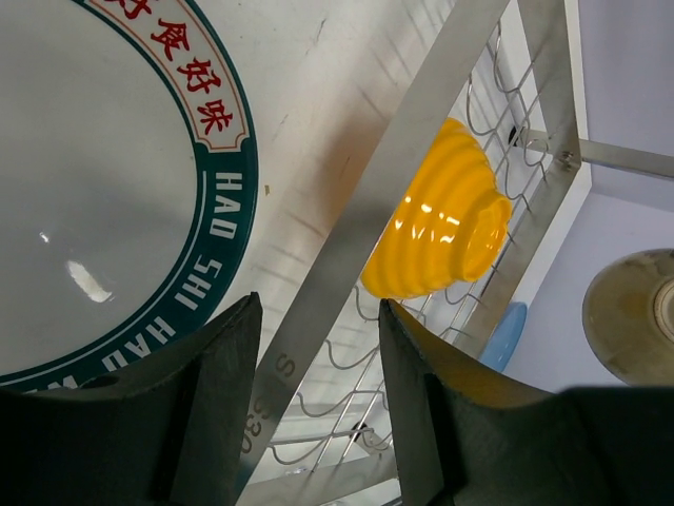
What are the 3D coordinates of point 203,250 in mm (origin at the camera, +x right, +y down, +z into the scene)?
(-67, -3, 209)

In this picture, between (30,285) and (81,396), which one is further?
(30,285)

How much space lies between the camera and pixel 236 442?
11.6 cm

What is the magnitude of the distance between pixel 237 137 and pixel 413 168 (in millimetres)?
84

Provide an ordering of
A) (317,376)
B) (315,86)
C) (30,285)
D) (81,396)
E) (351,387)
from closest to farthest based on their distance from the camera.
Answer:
(81,396), (30,285), (315,86), (317,376), (351,387)

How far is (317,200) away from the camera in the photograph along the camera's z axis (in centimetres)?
27.8

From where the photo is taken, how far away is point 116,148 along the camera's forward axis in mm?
169

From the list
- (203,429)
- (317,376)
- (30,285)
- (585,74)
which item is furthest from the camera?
(585,74)

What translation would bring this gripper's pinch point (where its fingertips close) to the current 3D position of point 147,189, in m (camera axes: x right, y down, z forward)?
(-0.079, -0.048, 0.035)

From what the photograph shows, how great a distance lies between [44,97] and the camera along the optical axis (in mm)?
146

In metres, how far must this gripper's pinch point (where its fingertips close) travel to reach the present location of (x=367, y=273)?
0.10

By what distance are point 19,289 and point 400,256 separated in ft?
0.58

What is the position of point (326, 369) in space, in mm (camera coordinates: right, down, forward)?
(-8, 102, 370)

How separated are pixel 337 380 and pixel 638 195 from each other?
0.78 metres

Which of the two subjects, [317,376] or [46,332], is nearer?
[46,332]

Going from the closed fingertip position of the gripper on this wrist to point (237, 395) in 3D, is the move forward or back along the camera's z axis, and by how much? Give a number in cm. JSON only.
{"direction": "back", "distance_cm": 3.3}

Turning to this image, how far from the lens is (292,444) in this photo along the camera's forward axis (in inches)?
14.89

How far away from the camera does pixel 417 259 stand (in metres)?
0.23

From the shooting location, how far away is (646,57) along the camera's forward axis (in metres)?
0.49

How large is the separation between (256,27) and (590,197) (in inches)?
36.30

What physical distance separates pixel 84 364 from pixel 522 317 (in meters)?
0.72

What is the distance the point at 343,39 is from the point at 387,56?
4.3 centimetres

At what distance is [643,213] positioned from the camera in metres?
0.84

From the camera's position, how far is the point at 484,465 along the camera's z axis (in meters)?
0.05

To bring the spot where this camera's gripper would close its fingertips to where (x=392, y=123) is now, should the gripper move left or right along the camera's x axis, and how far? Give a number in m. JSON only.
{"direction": "right", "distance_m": 0.029}

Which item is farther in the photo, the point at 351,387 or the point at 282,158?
the point at 351,387

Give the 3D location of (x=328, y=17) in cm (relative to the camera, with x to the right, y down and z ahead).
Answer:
(-0.4, -13.2, 22.7)
